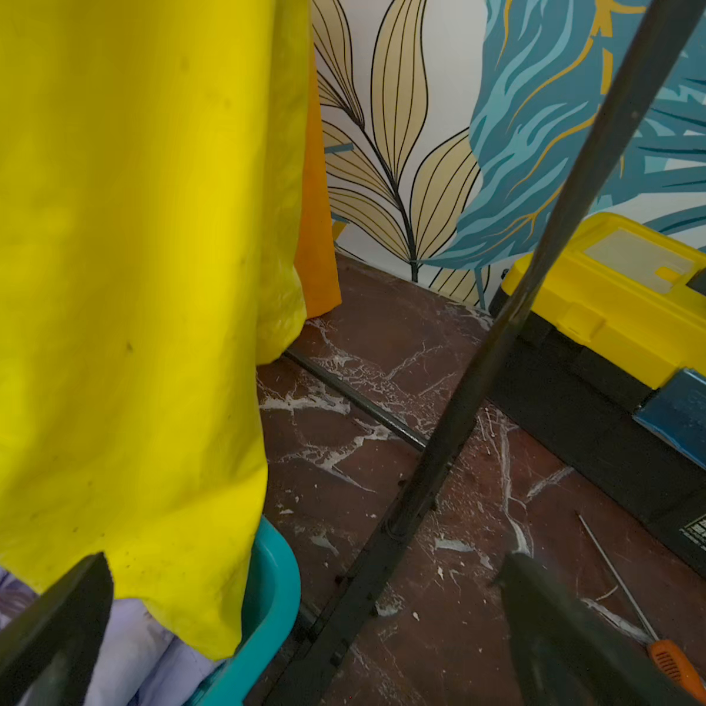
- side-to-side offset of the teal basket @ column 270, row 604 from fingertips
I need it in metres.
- The left-right offset of the teal basket @ column 270, row 604 with respect to the end effector is 0.018 m left.
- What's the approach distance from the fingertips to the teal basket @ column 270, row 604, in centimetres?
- In the pointing direction, the distance still to close between the jaws and the teal basket @ column 270, row 604 is 6.9 cm.
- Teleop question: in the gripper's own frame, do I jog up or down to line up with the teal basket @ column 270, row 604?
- In the gripper frame, pointing straight at the teal basket @ column 270, row 604 requires the gripper to move down.
